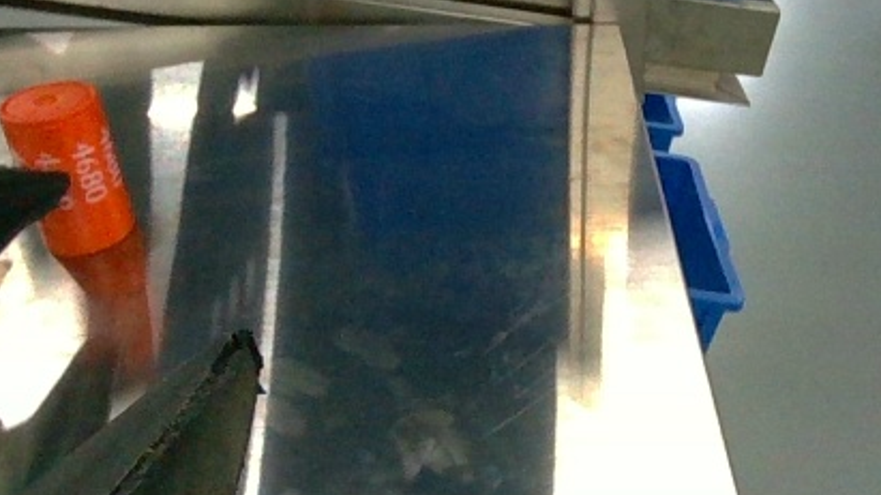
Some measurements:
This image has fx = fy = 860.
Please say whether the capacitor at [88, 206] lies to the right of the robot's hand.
no
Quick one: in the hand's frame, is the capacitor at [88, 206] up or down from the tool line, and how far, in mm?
175 millimetres down
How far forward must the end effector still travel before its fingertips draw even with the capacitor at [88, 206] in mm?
297 millimetres
